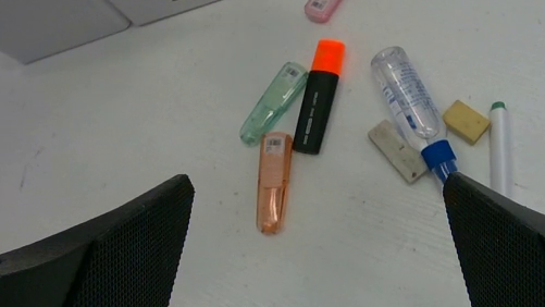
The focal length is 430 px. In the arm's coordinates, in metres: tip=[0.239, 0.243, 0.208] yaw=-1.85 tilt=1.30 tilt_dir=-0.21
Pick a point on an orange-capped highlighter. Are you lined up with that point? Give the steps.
Orange-capped highlighter: at (275, 145)
Where the gripper would land, going straight down: (382, 250)
Gap right in the picture: about -0.084 m
Gap up in the picture: about 0.086 m
Picture right, in the arm's axes = (cos(yaw), sin(yaw)) = (cos(-1.85), sin(-1.85)) = (-0.276, -0.961)
Picture up, in the arm's axes = (-sin(yaw), cos(yaw)) = (0.961, -0.276)
Move = gap right * picture right + gap up * picture up = -0.084 * (-0.276, -0.961) + 0.086 * (0.961, -0.276) = (0.106, 0.057) m
Target = tip + move = (0.239, 0.243) + (0.106, 0.057) = (0.345, 0.300) m
Length of the move = sqrt(0.106^2 + 0.057^2) = 0.120 m
Lined up (within 0.02 m)? 0.120 >= 0.02, so no
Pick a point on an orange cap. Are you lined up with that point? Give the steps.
Orange cap: at (329, 58)
Where the gripper would land, going straight down: (382, 250)
Gap right in the picture: about -0.037 m
Gap up in the picture: about 0.164 m
Picture right, in the arm's axes = (cos(yaw), sin(yaw)) = (cos(-1.85), sin(-1.85)) = (-0.276, -0.961)
Picture up, in the arm's axes = (-sin(yaw), cos(yaw)) = (0.961, -0.276)
Move = gap right * picture right + gap up * picture up = -0.037 * (-0.276, -0.961) + 0.164 * (0.961, -0.276) = (0.168, -0.010) m
Target = tip + move = (0.239, 0.243) + (0.168, -0.010) = (0.407, 0.233) m
Length of the move = sqrt(0.168^2 + (-0.010)^2) = 0.168 m
Lined up (within 0.02 m)? 0.168 >= 0.02, so no
